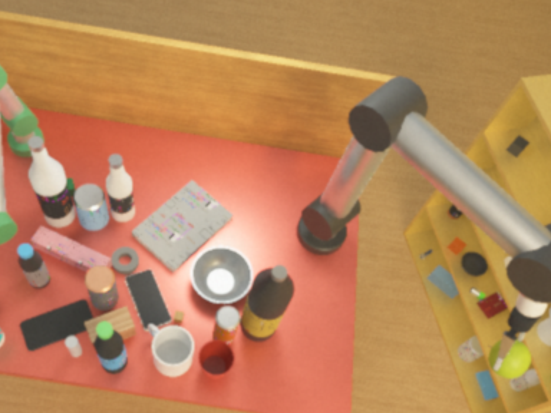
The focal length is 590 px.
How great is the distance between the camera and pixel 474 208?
1059 millimetres

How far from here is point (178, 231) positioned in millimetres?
1456

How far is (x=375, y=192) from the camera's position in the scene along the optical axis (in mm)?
2695

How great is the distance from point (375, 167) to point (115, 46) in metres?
0.68

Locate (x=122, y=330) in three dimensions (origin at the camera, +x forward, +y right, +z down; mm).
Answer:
(1262, -338, 274)

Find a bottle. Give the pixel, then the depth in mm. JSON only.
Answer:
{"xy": [33, 267], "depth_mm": 1247}

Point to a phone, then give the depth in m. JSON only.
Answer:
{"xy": [56, 324], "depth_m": 1.298}

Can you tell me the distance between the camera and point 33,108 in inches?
62.95

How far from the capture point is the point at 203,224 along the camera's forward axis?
4.846ft

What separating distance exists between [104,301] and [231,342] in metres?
0.31

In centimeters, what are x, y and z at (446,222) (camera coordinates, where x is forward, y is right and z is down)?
(236.7, 66.5, 6.8)

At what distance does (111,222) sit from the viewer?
1460 millimetres

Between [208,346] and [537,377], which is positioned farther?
[537,377]

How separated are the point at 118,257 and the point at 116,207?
0.12 meters

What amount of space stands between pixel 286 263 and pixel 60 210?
56.6 centimetres

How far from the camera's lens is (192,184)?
5.026ft

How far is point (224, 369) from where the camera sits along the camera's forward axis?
4.317ft
